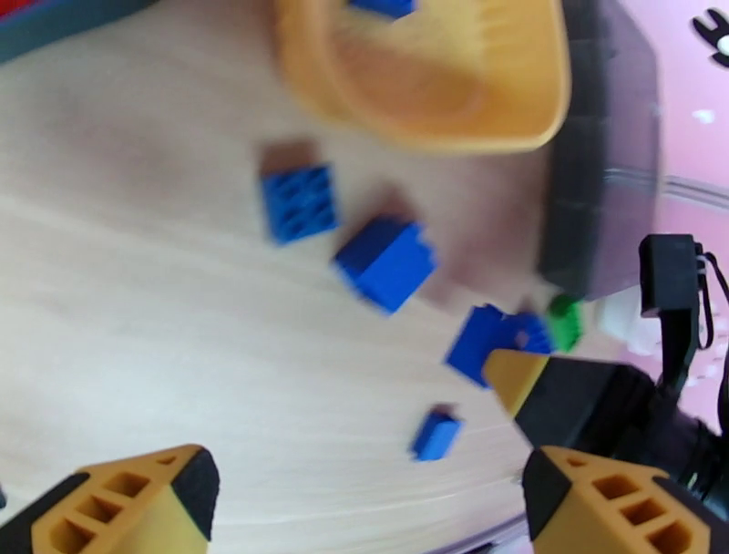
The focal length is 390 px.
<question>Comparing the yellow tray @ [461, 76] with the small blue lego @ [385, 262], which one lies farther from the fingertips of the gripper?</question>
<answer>The yellow tray.</answer>
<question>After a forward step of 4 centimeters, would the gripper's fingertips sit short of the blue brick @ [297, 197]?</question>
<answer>Yep.</answer>
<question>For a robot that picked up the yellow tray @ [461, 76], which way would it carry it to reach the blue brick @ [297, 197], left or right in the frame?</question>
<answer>Left.</answer>
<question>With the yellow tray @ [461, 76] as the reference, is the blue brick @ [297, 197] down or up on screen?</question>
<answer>Down.</answer>
